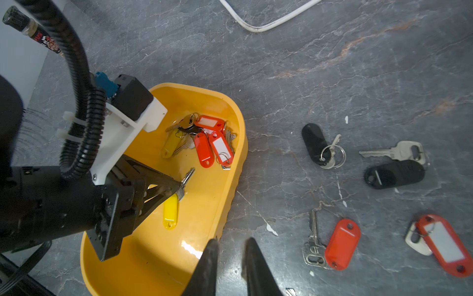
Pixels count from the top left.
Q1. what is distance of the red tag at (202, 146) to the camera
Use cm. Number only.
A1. 23.8

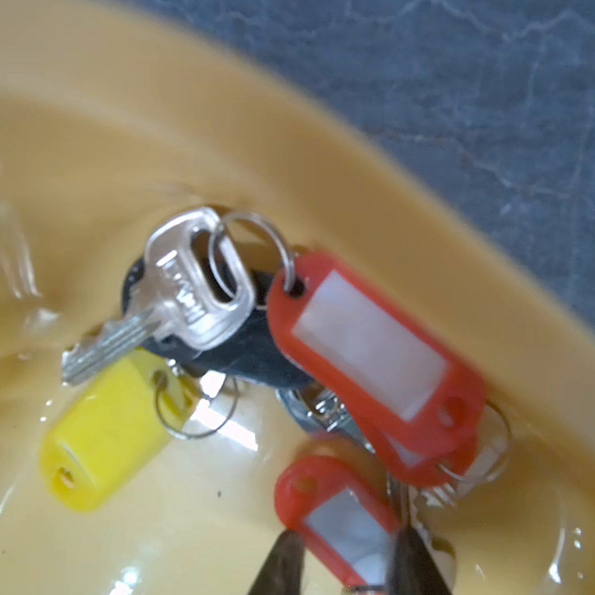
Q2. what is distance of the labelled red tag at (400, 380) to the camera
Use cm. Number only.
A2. 7.8

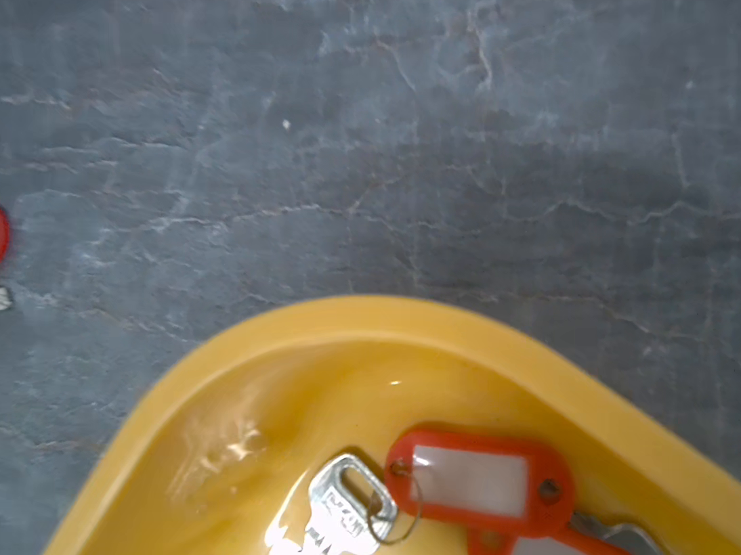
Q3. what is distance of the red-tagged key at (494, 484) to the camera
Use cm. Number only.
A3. 11.5

